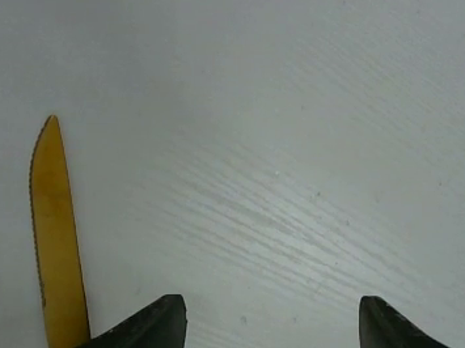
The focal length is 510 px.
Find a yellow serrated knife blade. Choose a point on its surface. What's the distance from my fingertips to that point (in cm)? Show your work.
Where the fingertips would meet: at (279, 306), depth ≈ 14.9 cm
Yellow serrated knife blade: at (56, 243), depth ≈ 19.6 cm
Ahead = object depth − fingertip depth = 19.6 − 14.9 = 4.7 cm
Right of the fingertips ≈ -8.7 cm
Down from the fingertips ≈ -1.9 cm
Straight-line distance = √(ahead² + right² + down²) = √(4.7² + (-8.7)² + (-1.9)²) = 10.1 cm
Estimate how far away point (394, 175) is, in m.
0.253
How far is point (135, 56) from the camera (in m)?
0.207
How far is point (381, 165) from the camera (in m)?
0.250
